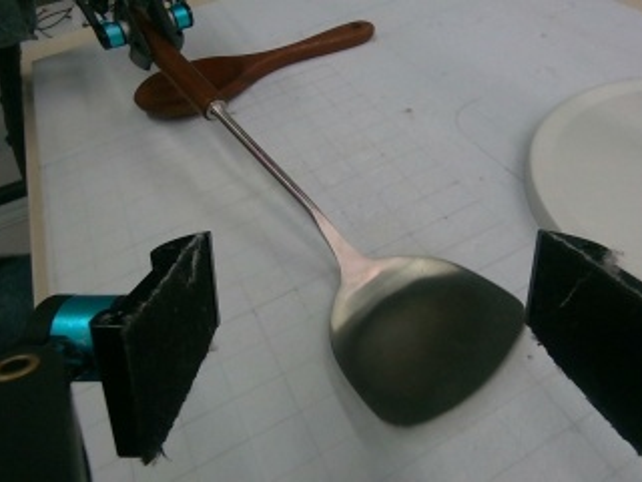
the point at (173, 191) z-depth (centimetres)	29.0
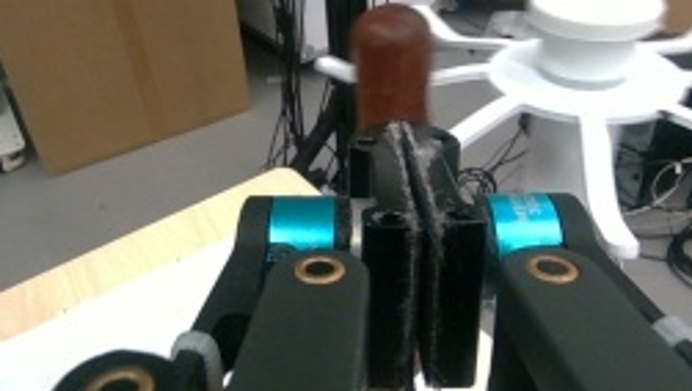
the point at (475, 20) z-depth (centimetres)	269.7
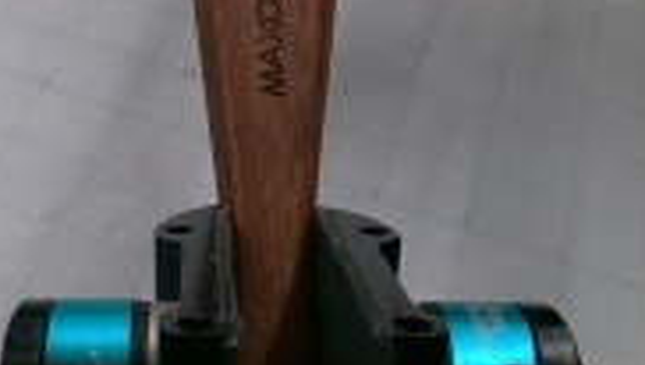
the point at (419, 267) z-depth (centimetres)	19.4
